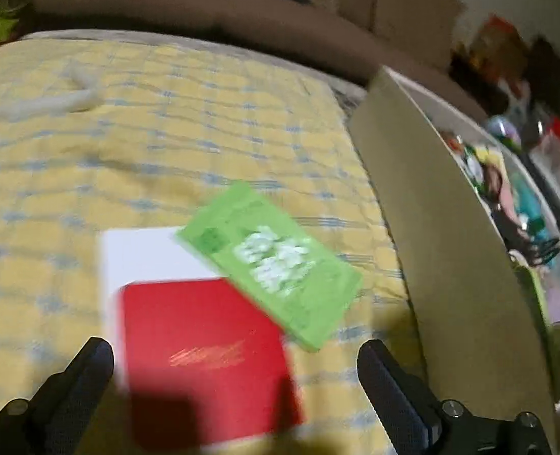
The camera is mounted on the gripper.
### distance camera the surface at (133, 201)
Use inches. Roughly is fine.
The surface at (133, 201) sits about 8in away.

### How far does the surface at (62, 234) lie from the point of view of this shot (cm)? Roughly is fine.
16cm from the camera.

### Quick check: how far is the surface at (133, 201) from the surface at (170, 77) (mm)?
Around 193mm, point to point.

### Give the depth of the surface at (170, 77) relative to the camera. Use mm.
Depth: 315mm.

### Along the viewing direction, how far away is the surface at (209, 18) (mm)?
Looks like 765mm.

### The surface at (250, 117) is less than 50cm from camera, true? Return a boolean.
True

